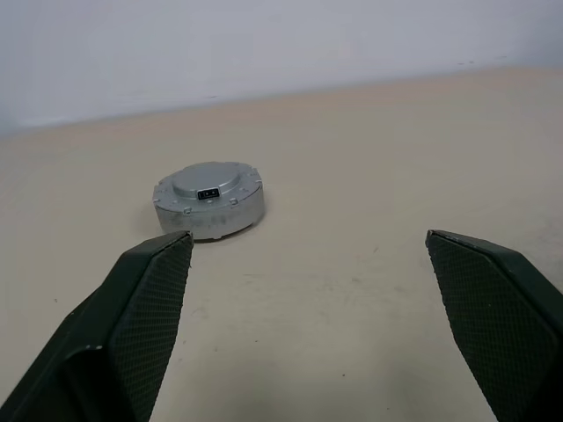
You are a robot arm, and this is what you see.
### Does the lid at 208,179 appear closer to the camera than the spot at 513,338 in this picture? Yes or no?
No.

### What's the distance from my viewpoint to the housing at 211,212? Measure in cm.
About 23.6 cm.

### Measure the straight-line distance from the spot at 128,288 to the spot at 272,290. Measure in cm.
About 14.7 cm.

